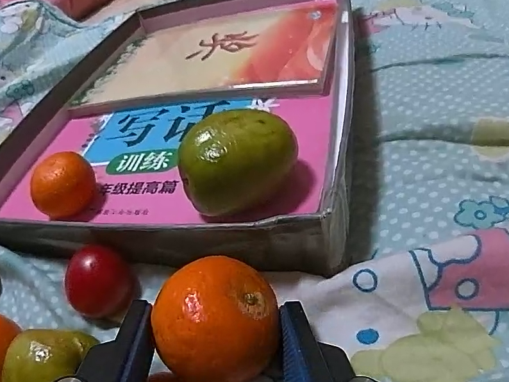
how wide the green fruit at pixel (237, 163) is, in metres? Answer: 0.051 metres
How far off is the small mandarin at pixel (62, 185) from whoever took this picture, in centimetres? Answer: 19.7 centimetres
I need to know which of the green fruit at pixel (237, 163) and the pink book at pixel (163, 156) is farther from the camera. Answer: the pink book
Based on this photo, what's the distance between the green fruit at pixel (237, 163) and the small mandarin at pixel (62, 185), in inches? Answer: 3.9 inches
